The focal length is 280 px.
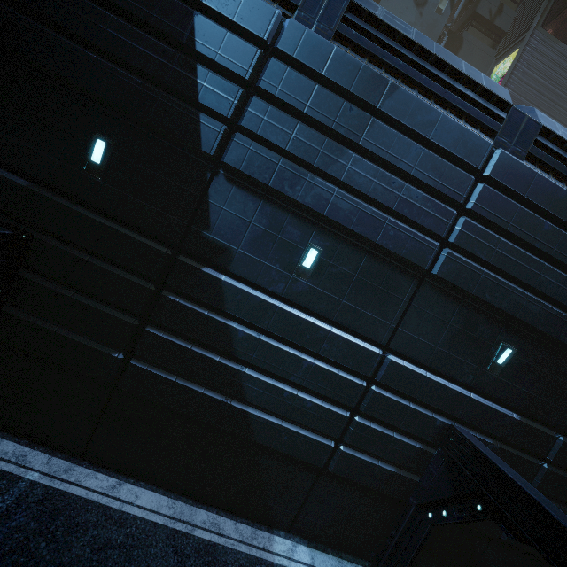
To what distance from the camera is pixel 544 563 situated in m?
9.02

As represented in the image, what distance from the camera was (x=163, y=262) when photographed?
6.74m

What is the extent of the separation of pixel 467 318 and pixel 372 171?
4.79 meters

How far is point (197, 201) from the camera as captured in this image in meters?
6.85

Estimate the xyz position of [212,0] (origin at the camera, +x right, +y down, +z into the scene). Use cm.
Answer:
(-156, -619, 620)

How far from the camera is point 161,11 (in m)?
6.14

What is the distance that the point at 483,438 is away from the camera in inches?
317

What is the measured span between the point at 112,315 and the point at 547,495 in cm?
1364

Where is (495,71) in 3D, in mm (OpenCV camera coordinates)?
(27575, -27575, 36844)

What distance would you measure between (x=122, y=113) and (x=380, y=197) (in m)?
6.31

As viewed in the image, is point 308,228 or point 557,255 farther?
point 557,255

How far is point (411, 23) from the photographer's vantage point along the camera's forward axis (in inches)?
733

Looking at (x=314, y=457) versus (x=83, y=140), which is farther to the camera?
(x=314, y=457)

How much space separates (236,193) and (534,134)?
321 inches

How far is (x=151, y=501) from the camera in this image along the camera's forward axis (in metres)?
7.16

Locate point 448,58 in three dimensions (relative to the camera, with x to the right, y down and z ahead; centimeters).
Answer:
(436, -596, 749)

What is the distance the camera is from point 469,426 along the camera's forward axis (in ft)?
26.9

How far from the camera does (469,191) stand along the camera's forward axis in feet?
23.8

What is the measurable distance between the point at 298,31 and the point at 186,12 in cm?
247

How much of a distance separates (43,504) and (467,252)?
11.4 metres

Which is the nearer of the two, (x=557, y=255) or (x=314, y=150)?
(x=314, y=150)
